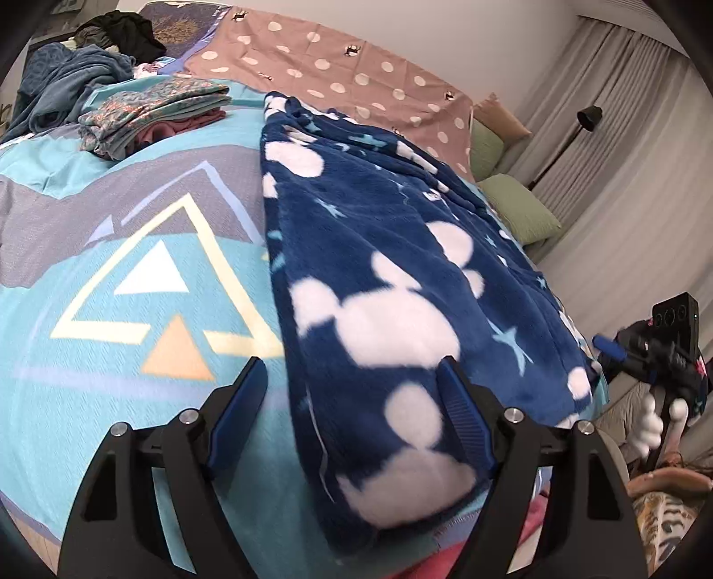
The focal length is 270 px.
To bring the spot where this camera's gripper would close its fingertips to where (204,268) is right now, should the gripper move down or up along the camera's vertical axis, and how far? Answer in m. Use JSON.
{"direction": "up", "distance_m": 0.046}

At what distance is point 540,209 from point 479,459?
1.482 m

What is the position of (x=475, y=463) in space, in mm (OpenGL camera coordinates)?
(37, -53, -65)

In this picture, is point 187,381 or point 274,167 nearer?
point 187,381

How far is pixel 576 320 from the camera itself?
3.419ft

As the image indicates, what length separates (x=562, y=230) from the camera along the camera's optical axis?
113.5 cm

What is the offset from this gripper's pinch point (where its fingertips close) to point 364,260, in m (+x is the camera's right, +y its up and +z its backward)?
(0.006, 0.050, -0.011)

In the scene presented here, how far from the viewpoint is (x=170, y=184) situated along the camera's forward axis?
177 mm

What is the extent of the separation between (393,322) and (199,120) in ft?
1.417

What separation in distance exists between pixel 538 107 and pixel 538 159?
0.429 metres

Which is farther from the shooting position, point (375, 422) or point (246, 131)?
point (246, 131)

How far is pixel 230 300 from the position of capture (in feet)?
0.419

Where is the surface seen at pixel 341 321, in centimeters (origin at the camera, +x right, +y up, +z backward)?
(-0.5, -1.3, -11.4)

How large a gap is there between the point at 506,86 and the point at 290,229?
1.999m

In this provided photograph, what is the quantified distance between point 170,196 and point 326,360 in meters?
0.173

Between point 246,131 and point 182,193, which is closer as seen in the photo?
point 182,193

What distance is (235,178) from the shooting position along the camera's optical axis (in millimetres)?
204

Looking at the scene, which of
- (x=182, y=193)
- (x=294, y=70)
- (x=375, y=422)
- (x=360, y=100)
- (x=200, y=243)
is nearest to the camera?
(x=375, y=422)

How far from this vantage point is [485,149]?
1.374 m

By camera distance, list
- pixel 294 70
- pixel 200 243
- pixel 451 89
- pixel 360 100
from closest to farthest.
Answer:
pixel 200 243 < pixel 294 70 < pixel 360 100 < pixel 451 89

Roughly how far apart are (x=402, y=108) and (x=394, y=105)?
0.135 ft

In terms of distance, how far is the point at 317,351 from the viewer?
0.104 m

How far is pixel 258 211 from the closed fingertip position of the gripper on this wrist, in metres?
0.126

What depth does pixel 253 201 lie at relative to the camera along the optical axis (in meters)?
0.191

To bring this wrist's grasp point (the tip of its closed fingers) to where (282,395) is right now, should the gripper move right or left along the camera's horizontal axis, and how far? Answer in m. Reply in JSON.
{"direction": "left", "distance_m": 0.029}

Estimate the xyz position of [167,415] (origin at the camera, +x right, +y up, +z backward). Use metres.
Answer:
(-0.073, -0.049, -0.080)

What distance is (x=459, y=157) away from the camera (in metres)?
1.234
